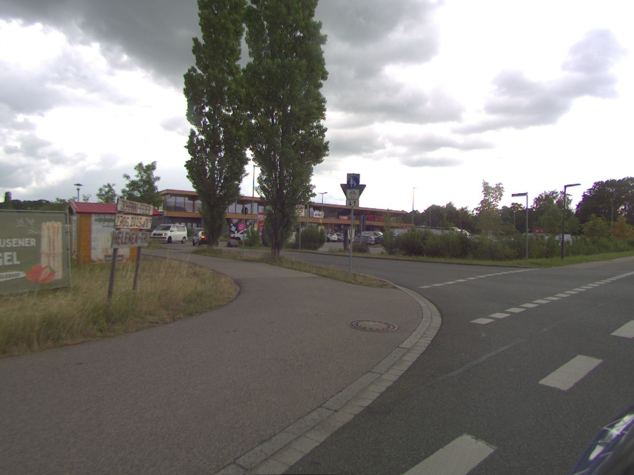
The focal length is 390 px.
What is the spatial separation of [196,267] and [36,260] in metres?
5.15

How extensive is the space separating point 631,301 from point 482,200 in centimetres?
1900

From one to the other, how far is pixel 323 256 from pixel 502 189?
42.0ft

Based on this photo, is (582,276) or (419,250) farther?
(419,250)

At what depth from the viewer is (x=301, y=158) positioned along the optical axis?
17.2 m

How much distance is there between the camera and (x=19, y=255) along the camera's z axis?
8.57 meters

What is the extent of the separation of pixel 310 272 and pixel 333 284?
274 centimetres

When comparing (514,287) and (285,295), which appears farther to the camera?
(514,287)

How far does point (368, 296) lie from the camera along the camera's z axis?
8.85m

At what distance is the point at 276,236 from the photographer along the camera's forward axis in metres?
17.5

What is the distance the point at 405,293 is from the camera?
962 centimetres

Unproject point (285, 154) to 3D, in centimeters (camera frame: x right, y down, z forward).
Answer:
(-133, -341, 1662)

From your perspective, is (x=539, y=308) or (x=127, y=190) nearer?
(x=539, y=308)

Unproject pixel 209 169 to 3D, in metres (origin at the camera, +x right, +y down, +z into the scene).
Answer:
(-6.20, -3.76, 22.35)

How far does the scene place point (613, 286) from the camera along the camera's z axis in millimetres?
11033

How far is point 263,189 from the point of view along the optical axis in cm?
1709

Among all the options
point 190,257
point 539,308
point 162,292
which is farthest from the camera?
point 190,257

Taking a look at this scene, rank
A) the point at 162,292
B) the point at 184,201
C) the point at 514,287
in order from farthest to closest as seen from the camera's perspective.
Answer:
the point at 184,201 > the point at 514,287 > the point at 162,292

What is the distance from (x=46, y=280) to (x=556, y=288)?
1275 cm

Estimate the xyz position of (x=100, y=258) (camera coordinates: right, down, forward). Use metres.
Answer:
(-8.33, 0.78, 14.80)

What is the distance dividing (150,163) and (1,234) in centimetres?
2705

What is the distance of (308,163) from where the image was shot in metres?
17.5

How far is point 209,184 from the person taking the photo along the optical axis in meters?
22.4
